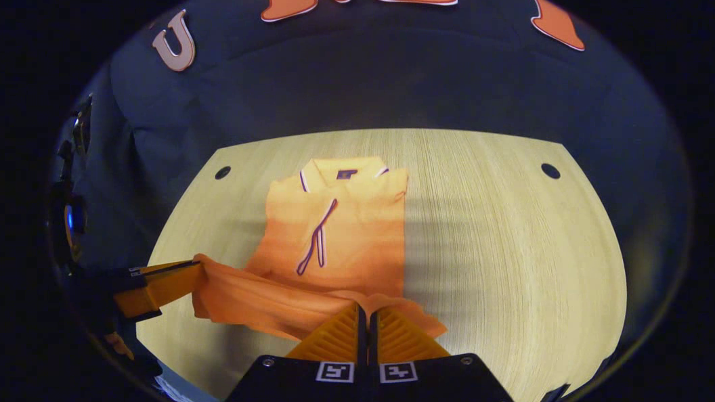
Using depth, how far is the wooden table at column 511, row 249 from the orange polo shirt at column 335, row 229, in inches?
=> My estimate is 11.0 inches.
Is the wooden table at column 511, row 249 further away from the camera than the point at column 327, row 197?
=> No
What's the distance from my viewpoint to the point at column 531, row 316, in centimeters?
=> The camera is 18.0 centimeters from the point at column 531, row 316.
